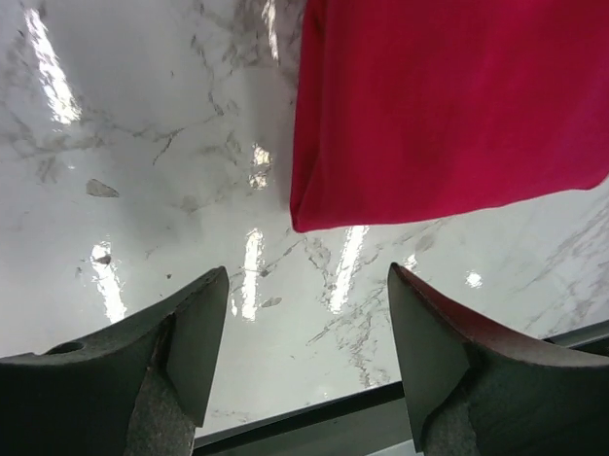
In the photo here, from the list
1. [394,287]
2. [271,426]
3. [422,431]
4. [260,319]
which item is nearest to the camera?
[422,431]

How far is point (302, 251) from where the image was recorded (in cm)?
18.9

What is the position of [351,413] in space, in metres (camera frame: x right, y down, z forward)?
(0.042, 0.167, 0.340)

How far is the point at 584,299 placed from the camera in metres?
0.366

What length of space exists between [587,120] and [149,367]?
0.184 metres

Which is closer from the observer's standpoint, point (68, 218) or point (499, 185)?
point (68, 218)

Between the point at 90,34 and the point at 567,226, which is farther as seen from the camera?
the point at 567,226

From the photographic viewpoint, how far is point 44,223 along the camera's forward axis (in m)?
0.136

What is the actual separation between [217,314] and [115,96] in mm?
77

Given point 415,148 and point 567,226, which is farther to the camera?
point 567,226

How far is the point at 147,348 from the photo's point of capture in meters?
0.077

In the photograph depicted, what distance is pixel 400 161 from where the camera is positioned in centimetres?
13.9

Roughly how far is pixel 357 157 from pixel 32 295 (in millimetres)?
139

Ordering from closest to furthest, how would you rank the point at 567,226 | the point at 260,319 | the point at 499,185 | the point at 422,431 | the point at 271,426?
the point at 422,431 < the point at 499,185 < the point at 260,319 < the point at 567,226 < the point at 271,426

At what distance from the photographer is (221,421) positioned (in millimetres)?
272

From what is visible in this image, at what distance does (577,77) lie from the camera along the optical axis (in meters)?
0.142

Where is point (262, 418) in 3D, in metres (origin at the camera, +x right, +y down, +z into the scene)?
(-0.032, 0.146, 0.291)

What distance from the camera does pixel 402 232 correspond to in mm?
206

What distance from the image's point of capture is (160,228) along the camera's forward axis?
0.153 meters

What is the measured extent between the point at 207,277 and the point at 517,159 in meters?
0.131

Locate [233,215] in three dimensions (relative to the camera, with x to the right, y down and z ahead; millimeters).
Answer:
(-30, -5, 161)

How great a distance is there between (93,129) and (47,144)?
0.015 m

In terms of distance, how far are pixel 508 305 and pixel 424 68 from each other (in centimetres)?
26.0
